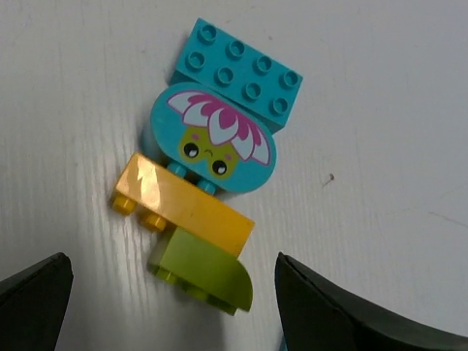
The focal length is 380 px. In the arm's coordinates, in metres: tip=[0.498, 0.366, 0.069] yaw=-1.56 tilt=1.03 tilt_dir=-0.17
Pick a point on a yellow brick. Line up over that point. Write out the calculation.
Yellow brick: at (183, 205)
Going straight down, the gripper lands at: (163, 263)
Offset right in the image ≈ 0.008 m
Offset up in the image ≈ 0.026 m
Image right, in the arm's axes = (cos(yaw), sin(yaw)) = (cos(-1.56), sin(-1.56)) = (0.011, -1.000)
Image up, in the arm's axes = (-sin(yaw), cos(yaw)) = (1.000, 0.011)
Move = offset right * image right + offset up * image up = 0.008 * (0.011, -1.000) + 0.026 * (1.000, 0.011) = (0.026, -0.008) m
Target = tip + move = (0.498, 0.366) + (0.026, -0.008) = (0.524, 0.358) m
Distance to move = sqrt(0.026^2 + (-0.008)^2) = 0.027 m
Lined up to begin with (within 0.02 m)? 0.027 >= 0.02, so no
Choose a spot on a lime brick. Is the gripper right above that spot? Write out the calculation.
Lime brick: at (202, 271)
Going straight down, the gripper lands at: (163, 263)
Offset right in the image ≈ 0.018 m
Offset up in the image ≈ -0.003 m
Image right, in the arm's axes = (cos(yaw), sin(yaw)) = (cos(-1.56), sin(-1.56)) = (0.011, -1.000)
Image up, in the arm's axes = (-sin(yaw), cos(yaw)) = (1.000, 0.011)
Move = offset right * image right + offset up * image up = 0.018 * (0.011, -1.000) + (-0.003) * (1.000, 0.011) = (-0.003, -0.018) m
Target = tip + move = (0.498, 0.366) + (-0.003, -0.018) = (0.495, 0.348) m
Distance to move = sqrt((-0.003)^2 + (-0.018)^2) = 0.018 m
Lined up (within 0.02 m)? 0.018 < 0.02, so yes
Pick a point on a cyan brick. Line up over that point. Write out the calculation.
Cyan brick: at (241, 70)
Going straight down, the gripper lands at: (163, 263)
Offset right in the image ≈ 0.041 m
Offset up in the image ≈ 0.098 m
Image right, in the arm's axes = (cos(yaw), sin(yaw)) = (cos(-1.56), sin(-1.56)) = (0.011, -1.000)
Image up, in the arm's axes = (-sin(yaw), cos(yaw)) = (1.000, 0.011)
Move = offset right * image right + offset up * image up = 0.041 * (0.011, -1.000) + 0.098 * (1.000, 0.011) = (0.098, -0.040) m
Target = tip + move = (0.498, 0.366) + (0.098, -0.040) = (0.596, 0.326) m
Distance to move = sqrt(0.098^2 + (-0.040)^2) = 0.106 m
Lined up to begin with (within 0.02 m)? 0.106 >= 0.02, so no
